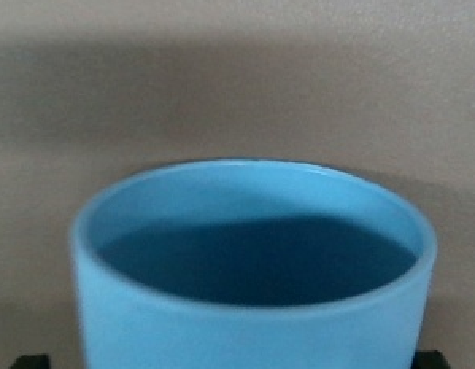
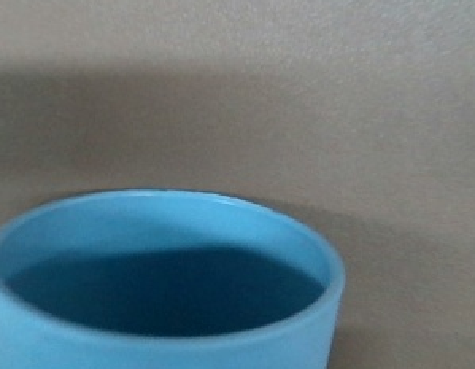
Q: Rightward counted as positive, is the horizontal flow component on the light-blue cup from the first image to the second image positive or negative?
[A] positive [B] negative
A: B
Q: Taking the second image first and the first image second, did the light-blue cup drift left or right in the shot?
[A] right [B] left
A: A
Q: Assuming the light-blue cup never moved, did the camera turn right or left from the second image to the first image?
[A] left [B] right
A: A
